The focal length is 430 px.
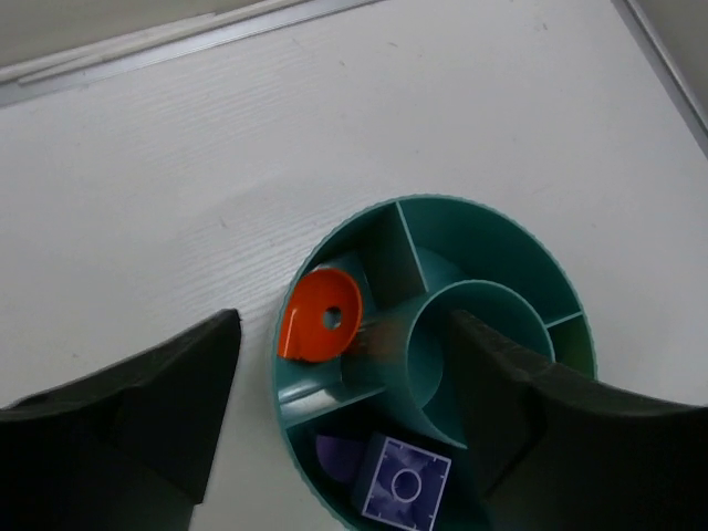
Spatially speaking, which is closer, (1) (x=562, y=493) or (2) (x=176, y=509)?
(1) (x=562, y=493)

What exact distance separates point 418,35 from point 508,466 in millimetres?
329

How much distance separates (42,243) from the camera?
0.760ft

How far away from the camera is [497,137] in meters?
0.331

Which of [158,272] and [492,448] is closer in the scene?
[492,448]

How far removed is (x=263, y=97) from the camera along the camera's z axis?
28.4 cm

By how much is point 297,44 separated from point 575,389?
0.974ft

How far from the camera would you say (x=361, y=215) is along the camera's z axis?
0.182m

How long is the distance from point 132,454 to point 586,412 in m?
0.078

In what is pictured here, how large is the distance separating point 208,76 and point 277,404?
22.0cm

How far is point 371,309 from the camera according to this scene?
244mm

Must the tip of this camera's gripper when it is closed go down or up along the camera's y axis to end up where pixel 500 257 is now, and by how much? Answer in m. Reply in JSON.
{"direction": "up", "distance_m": 0.024}

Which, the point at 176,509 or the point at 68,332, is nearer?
the point at 176,509

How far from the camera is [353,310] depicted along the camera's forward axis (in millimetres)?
219

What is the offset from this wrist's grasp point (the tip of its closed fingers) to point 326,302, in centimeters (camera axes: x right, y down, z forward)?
(-1.0, 0.0, 7.5)

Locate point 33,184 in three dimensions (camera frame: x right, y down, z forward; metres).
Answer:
(-0.179, -0.048, 0.236)

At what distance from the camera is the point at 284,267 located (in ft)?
0.870

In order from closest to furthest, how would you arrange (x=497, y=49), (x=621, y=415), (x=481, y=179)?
(x=621, y=415)
(x=481, y=179)
(x=497, y=49)

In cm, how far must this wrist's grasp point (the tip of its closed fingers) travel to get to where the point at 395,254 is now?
6.4

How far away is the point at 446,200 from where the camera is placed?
0.196 meters

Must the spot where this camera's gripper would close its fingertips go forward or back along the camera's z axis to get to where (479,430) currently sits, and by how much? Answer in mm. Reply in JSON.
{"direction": "back", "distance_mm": 41}

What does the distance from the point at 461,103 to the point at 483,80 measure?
0.033 metres

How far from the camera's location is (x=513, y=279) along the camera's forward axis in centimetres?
22.3

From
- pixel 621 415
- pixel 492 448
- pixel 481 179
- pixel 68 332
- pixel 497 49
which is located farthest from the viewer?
pixel 497 49

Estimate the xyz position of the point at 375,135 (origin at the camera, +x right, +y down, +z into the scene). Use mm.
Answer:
(13, -95, 301)

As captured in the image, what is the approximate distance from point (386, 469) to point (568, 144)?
0.979 feet

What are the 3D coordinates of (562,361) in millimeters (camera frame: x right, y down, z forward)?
(103, 45, 215)
